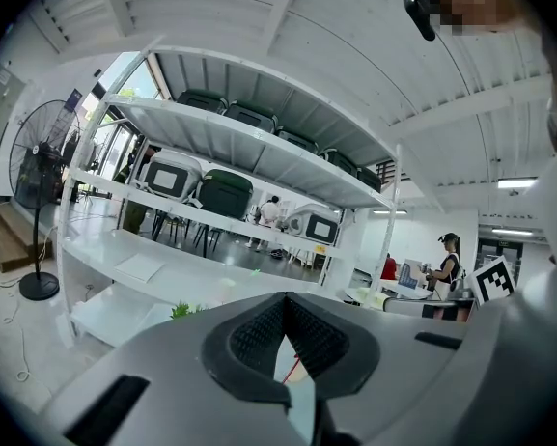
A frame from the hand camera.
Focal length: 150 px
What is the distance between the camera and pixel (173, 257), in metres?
0.864
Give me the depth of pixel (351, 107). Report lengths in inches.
53.7
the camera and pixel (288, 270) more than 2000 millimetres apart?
Yes.
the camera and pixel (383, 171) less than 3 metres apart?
No.
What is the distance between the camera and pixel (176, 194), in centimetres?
64.2
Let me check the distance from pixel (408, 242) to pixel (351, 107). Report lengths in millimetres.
4307
